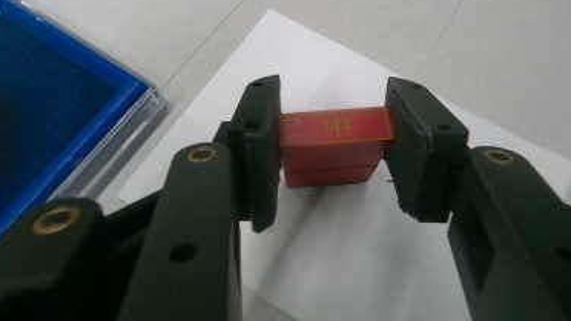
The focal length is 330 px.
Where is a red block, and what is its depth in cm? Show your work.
Pixel: (335, 140)
Endpoints: (283, 150), (389, 143)
Size in pixels = √((389 - 283)² + (150 - 143)²) = 106 px
Actual size ≈ 3.1 cm
Distance = focal length × actual size / size in pixels = 330 × 3.1 / 106 = 9.7 cm
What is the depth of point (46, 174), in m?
0.115
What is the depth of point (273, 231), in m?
0.125
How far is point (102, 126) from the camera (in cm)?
12.3
